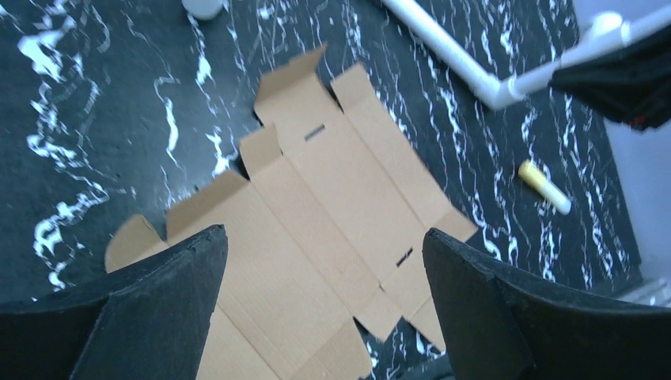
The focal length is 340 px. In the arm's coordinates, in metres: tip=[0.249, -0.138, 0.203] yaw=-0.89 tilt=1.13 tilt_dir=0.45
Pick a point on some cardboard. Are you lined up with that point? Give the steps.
Cardboard: pixel (336, 206)
Spot straight below the gripper: (236, 249)
Offset right in the picture ≈ 0.104 m
Offset up in the picture ≈ 0.049 m
Picture right, in the arm's axes = (cos(yaw), sin(yaw)) = (cos(-0.89), sin(-0.89)) = (0.629, -0.777)
Picture up, in the arm's axes = (-sin(yaw), cos(yaw)) = (0.777, 0.629)
Move = offset right × picture right + offset up × picture up = 0.104 × (0.629, -0.777) + 0.049 × (0.777, 0.629) = (0.103, -0.050) m
Target = tip + move = (0.249, -0.138) + (0.103, -0.050) = (0.352, -0.188) m
Length of the move = √(0.103² + (-0.050)²) = 0.114 m
Lined up (within 0.02 m)? 0.114 ≥ 0.02, so no
